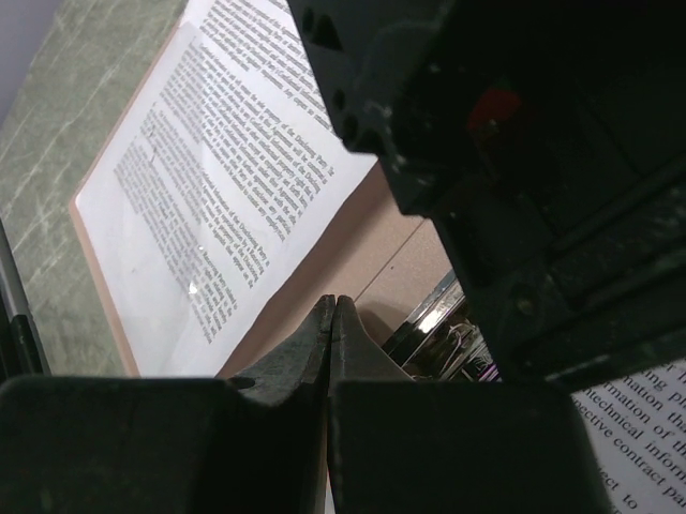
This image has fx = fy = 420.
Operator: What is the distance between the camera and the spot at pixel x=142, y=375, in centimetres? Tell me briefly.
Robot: Maybe 21.8 cm.
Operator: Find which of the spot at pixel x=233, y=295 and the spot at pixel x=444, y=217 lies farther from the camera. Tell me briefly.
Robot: I think the spot at pixel x=233, y=295.
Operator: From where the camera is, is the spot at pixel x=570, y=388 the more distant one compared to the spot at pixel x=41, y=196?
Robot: Nope
